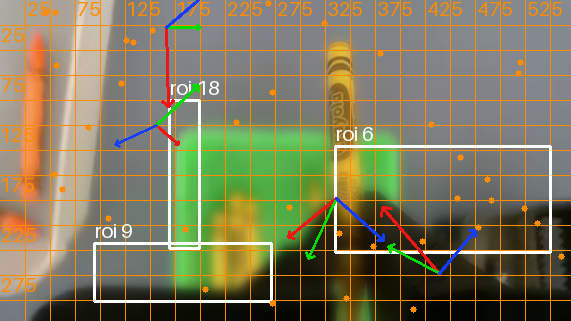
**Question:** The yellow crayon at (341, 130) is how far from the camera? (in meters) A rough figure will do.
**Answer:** 0.10 metres

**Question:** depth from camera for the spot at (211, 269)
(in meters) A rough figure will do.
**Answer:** 0.24 metres

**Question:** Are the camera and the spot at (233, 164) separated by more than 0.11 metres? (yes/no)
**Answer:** yes

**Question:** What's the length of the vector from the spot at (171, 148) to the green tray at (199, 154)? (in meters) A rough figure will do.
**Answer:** 0.04 metres

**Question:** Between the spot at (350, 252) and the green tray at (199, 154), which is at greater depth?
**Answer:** the green tray at (199, 154)

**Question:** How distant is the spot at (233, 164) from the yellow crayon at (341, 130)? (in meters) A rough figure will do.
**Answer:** 0.15 metres

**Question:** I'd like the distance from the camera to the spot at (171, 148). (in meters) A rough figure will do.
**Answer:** 0.24 metres

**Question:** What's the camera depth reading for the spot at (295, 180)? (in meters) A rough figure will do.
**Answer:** 0.25 metres

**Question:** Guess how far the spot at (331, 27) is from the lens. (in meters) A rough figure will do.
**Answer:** 0.26 metres

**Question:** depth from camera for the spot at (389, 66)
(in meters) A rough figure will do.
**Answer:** 0.27 metres

